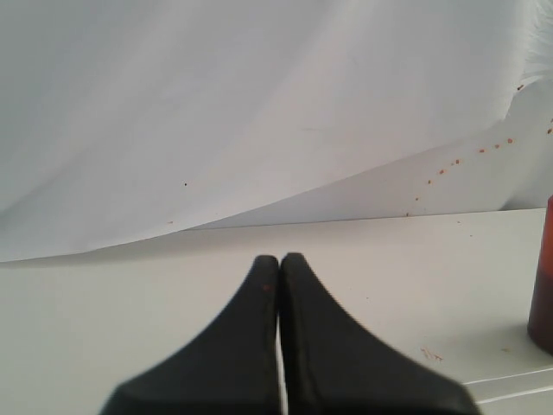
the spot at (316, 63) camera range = 22.5 in
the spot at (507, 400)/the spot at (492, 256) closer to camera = the spot at (507, 400)
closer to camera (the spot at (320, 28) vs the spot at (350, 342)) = the spot at (350, 342)
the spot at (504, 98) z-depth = 23.3 in
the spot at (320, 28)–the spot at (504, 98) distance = 10.7 in
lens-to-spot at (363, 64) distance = 22.6 in
